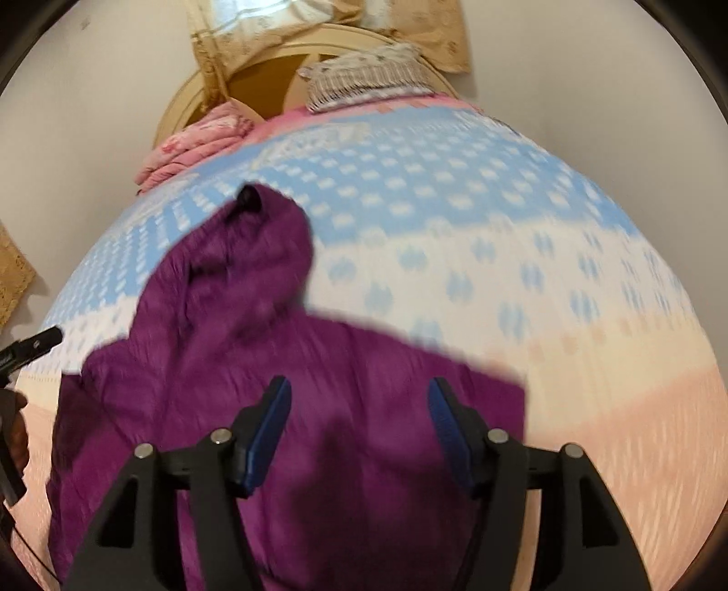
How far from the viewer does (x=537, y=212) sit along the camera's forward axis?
276 mm

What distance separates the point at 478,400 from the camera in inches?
5.85

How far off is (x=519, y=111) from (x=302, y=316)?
1.789 m

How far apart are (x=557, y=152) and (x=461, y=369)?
5.924 ft

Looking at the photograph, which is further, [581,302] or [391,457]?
[581,302]

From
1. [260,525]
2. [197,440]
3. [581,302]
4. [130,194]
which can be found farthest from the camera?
[130,194]

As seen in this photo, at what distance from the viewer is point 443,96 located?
2.969ft

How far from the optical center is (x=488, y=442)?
0.067 meters

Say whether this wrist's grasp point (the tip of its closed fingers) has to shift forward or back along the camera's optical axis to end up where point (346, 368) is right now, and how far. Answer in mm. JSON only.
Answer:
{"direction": "forward", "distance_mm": 54}

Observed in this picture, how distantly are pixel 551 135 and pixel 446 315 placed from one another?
71.22 inches

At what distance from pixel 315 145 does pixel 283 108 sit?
3.077 ft

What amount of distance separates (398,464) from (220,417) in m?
0.125

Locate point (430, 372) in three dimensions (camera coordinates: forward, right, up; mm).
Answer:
(171, 48, -40)

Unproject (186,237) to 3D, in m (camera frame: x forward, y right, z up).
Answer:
(0.332, -0.237, 0.101)

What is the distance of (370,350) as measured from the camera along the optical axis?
7.48 inches

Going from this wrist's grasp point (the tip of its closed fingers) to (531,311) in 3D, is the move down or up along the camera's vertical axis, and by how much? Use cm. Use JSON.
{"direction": "up", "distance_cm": 3.5}

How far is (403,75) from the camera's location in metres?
0.909

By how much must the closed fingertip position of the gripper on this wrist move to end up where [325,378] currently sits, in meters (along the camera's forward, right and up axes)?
(0.050, -0.021, -0.009)

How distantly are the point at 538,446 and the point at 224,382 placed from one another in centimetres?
22.4

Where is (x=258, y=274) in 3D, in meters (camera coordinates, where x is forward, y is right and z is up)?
(0.261, -0.096, 0.035)

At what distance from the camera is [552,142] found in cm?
115.3

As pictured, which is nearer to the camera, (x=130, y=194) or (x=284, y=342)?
(x=284, y=342)

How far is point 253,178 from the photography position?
21.03 inches

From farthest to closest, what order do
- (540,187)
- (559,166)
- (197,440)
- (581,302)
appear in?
1. (559,166)
2. (540,187)
3. (581,302)
4. (197,440)

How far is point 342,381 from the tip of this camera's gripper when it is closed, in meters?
0.049

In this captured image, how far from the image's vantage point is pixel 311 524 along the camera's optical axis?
117 millimetres
